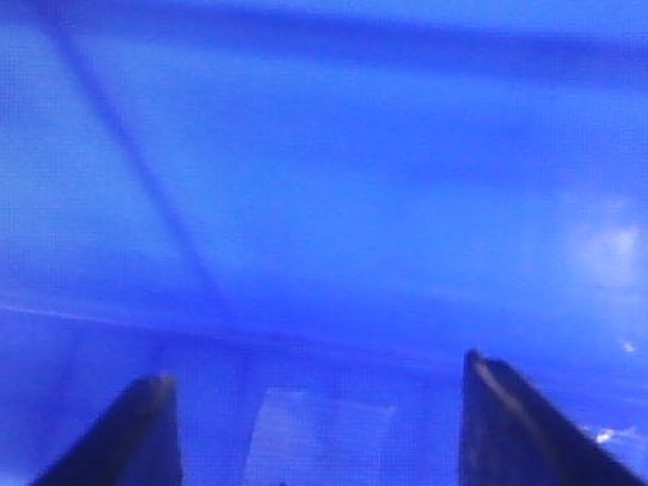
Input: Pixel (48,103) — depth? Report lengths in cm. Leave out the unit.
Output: 11.1
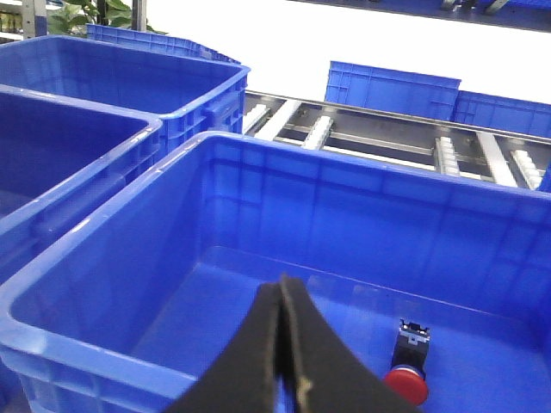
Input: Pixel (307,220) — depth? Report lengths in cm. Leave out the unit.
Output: 47.7
